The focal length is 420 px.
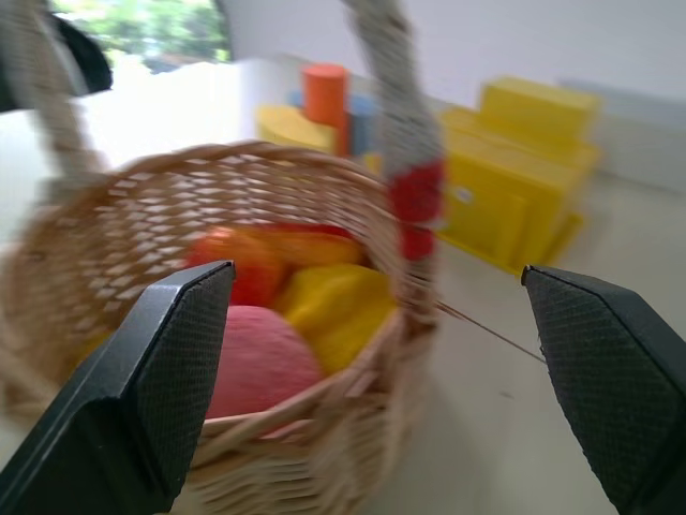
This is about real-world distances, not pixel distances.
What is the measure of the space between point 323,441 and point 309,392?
1.6cm

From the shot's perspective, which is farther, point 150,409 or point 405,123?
point 405,123

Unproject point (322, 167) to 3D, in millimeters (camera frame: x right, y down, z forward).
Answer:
(-9, -52, 248)

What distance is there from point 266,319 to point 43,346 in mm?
97

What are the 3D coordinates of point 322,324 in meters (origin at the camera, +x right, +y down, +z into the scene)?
(-0.008, 0.033, 0.210)

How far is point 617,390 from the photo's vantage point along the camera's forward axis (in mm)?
68

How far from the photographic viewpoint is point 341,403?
0.407ft

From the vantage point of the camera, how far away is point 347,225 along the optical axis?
0.261 m

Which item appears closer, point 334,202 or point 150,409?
point 150,409

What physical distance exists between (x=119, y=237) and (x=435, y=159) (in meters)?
0.194

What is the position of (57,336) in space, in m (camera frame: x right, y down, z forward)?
(-0.133, 0.038, 0.199)

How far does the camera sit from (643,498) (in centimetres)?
6.2

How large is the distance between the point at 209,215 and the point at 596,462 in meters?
0.245

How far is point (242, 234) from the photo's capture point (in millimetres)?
256

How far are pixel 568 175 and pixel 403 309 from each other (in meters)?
0.229

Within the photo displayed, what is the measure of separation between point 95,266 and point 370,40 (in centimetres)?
19.3

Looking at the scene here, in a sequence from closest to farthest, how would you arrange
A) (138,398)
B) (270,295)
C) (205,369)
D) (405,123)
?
(138,398), (205,369), (405,123), (270,295)

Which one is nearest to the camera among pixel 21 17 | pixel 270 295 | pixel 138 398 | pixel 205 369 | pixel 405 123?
pixel 138 398

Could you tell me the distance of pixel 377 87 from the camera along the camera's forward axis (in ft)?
0.380

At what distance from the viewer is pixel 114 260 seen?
0.783 ft

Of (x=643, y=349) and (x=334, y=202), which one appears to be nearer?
(x=643, y=349)

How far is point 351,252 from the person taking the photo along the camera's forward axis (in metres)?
0.260

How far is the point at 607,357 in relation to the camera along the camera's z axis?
0.232 feet
